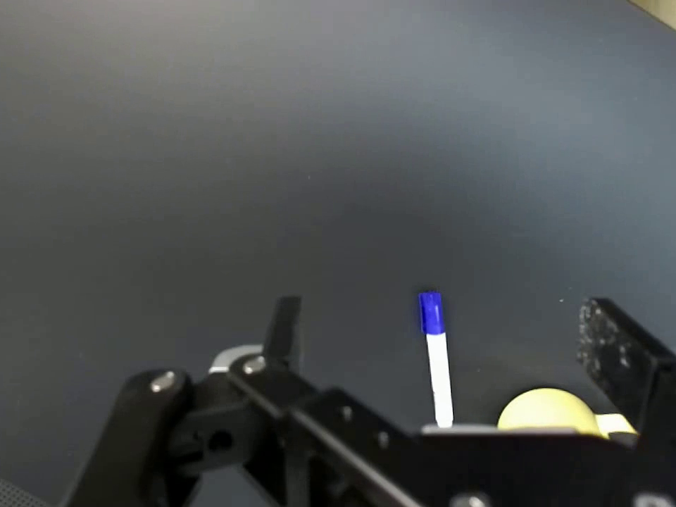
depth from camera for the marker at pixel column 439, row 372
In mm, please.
458
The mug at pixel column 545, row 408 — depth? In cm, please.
42.7
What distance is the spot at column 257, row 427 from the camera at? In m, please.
0.110
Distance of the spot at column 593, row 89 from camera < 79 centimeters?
Yes.
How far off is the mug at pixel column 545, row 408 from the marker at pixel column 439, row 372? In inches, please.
3.6
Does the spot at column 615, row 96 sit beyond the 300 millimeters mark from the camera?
Yes.
